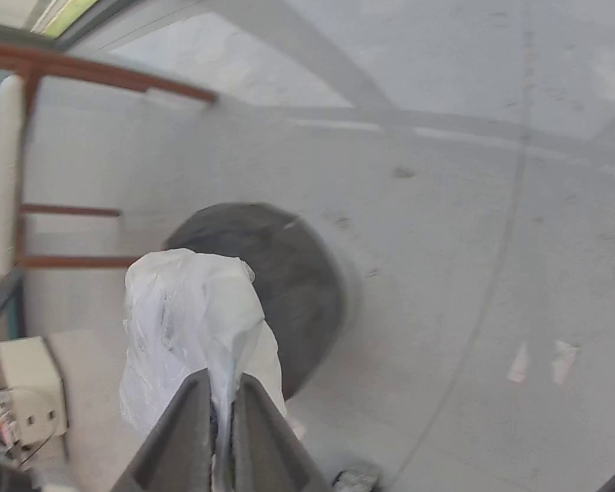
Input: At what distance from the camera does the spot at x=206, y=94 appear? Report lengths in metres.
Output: 0.604
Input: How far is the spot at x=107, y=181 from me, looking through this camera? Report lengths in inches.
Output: 37.1
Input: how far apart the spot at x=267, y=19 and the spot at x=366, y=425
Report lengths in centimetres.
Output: 80.4
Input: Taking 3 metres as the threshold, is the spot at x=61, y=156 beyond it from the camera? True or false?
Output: False
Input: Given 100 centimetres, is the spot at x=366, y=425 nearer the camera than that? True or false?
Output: True
